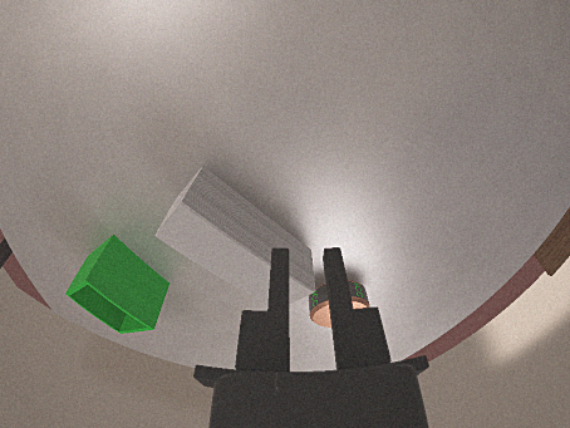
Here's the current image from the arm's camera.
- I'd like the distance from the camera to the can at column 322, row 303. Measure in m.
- 0.294 meters
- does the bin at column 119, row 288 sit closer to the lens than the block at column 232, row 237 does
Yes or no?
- no
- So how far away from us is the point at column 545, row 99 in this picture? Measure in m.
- 0.140 meters
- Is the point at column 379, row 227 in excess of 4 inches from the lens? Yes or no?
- yes
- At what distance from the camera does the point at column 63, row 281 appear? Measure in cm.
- 37.0 centimeters
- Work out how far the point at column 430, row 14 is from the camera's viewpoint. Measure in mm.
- 120 millimeters
